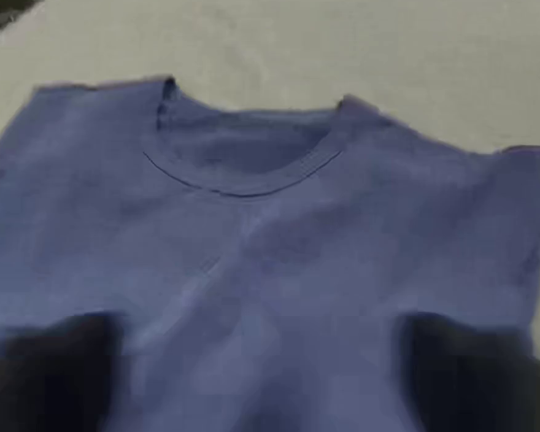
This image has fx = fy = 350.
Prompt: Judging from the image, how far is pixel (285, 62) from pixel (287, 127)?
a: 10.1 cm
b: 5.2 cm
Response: a

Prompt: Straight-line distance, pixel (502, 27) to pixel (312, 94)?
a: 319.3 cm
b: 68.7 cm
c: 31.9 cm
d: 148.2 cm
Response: c

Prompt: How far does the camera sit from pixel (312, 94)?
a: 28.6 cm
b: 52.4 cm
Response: a

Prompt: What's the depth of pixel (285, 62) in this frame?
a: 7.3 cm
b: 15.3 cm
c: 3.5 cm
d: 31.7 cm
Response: d

